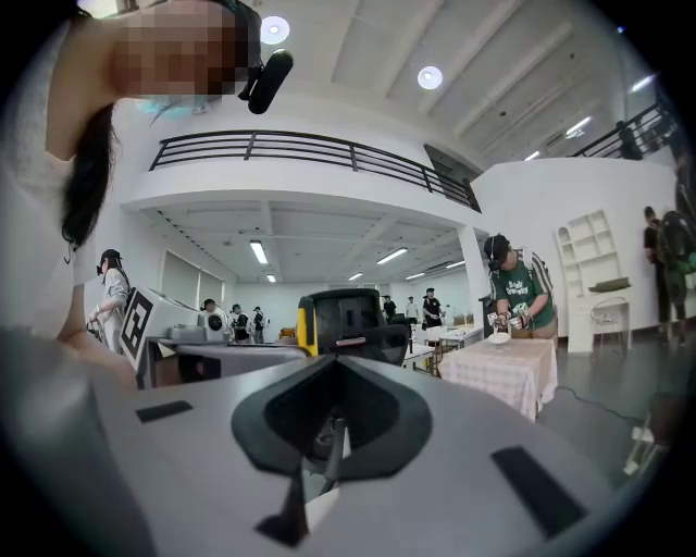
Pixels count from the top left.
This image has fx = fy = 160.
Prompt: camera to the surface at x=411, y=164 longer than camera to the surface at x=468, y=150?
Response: nope

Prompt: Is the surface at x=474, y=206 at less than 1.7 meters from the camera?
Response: nope

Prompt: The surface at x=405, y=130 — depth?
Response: around 2.8 meters

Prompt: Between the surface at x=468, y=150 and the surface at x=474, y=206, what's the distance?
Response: around 2.0 meters

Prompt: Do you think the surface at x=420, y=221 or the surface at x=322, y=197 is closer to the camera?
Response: the surface at x=322, y=197

